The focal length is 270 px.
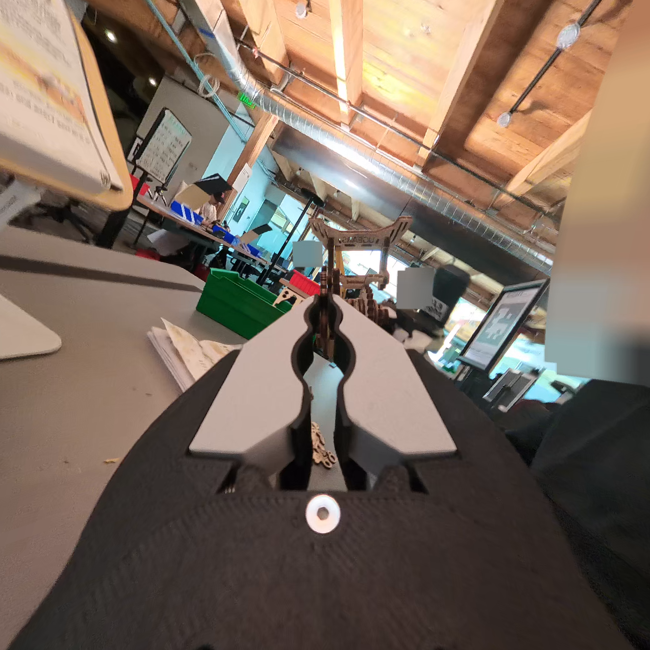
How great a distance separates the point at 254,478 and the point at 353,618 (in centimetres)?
2.8

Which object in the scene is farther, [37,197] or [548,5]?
[548,5]

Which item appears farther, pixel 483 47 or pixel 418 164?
pixel 418 164

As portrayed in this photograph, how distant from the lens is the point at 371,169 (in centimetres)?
383.5

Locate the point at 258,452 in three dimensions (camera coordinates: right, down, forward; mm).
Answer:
(-16, 30, 64)

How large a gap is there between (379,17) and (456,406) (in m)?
4.08

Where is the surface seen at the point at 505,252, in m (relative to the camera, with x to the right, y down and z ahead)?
(2.716, -1.089, 4.109)

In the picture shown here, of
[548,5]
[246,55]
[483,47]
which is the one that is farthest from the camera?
[246,55]

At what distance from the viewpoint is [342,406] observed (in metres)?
0.07

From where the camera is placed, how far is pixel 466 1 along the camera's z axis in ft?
7.24

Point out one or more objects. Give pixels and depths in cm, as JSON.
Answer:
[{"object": "wooden model", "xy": [355, 278], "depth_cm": 15.8}, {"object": "open booklet", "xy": [190, 351], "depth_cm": 39.0}, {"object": "green bin", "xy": [239, 302], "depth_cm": 61.7}]

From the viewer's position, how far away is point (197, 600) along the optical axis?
0.04m

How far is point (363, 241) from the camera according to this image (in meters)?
0.16

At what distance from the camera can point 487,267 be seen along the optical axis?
4.17 metres

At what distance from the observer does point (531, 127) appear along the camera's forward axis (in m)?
2.85

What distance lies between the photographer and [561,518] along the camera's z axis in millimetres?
262

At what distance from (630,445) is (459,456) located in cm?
33.1

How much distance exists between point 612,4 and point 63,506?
3.41 metres
